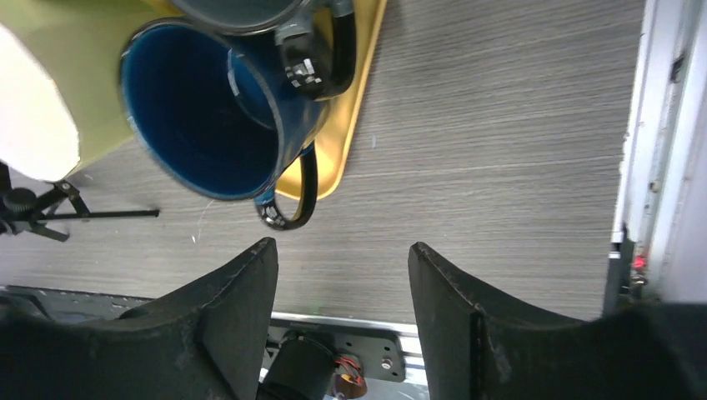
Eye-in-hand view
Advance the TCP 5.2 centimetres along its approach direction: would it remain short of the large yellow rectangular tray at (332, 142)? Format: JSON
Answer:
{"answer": true}
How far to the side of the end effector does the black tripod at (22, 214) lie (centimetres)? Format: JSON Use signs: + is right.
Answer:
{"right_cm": -28.9}
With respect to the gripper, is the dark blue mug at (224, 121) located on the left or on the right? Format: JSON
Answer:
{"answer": "left"}
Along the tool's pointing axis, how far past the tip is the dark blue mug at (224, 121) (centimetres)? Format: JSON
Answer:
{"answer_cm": 10.4}
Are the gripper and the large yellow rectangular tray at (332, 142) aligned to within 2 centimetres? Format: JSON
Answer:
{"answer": false}
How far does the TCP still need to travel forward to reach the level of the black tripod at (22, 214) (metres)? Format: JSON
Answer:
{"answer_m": 0.117}
